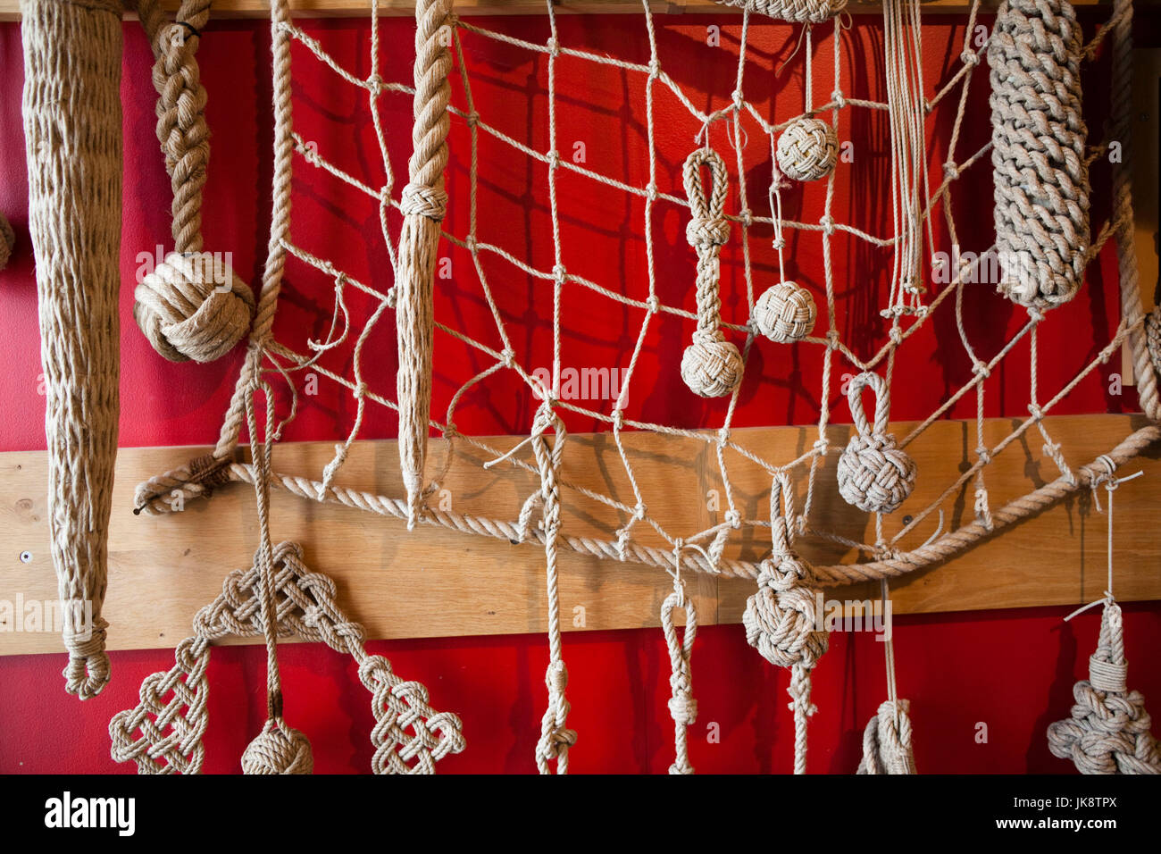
**the depth at point (x=648, y=71)?
a) 277 centimetres
b) 145 centimetres
c) 75 centimetres**
c)

**Camera-to-knotted rope ball @ (x=707, y=240) range?
a) 143 centimetres
b) 73 centimetres**
b)

**Give the depth of the round rope knot @ (x=873, y=456) relative to the camera.
a) 147 centimetres
b) 71 centimetres**
b)

**Depth of the hanging rope @ (x=786, y=615) from the viewer?
a) 19 centimetres
b) 140 centimetres
c) 36 centimetres
d) 71 centimetres**
d)

**Given 200 centimetres, is point (x=528, y=557) nearer the camera than that?
a) Yes
b) No**
a)

**What's the depth to point (x=165, y=381)?
a) 110 centimetres
b) 78 centimetres**
b)

**Point (x=680, y=330) is how far from the camera?
a) 40 centimetres
b) 80 centimetres
c) 20 centimetres
d) 10 centimetres**
b)

